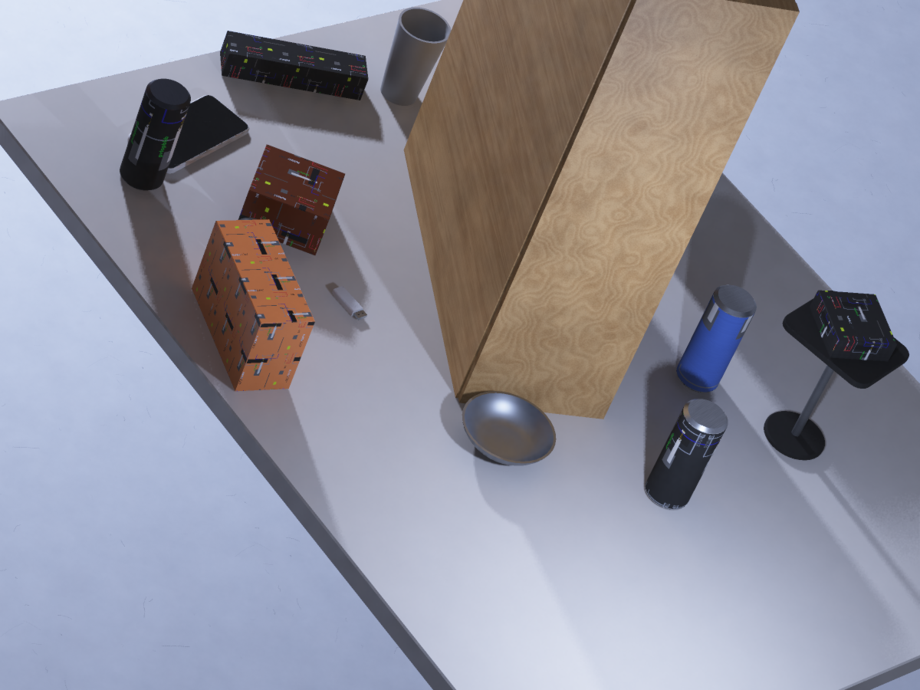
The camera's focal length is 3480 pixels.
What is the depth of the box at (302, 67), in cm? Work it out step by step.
Real span ≈ 18.4 cm
Edges: (220, 52), (368, 79)
Span in the image = √((368 - 220)² + (79 - 52)²) = 150 px
Depth = focal length · real span / span in the image = 3480 · 18.4 / 150 = 426.9 cm
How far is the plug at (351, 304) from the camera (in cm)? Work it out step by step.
Real span ≈ 4.9 cm
Edges: (336, 288), (363, 318)
Span in the image = √((363 - 336)² + (318 - 288)²) = 40 px
Depth = focal length · real span / span in the image = 3480 · 4.9 / 40 = 426.3 cm
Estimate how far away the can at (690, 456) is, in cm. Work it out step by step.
Real span ≈ 5.1 cm
Edges: (665, 444), (707, 464)
Span in the image = √((707 - 665)² + (464 - 444)²) = 47 px
Depth = focal length · real span / span in the image = 3480 · 5.1 / 47 = 377.6 cm
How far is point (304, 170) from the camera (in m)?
4.080
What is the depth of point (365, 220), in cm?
414.2
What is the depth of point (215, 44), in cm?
567.1
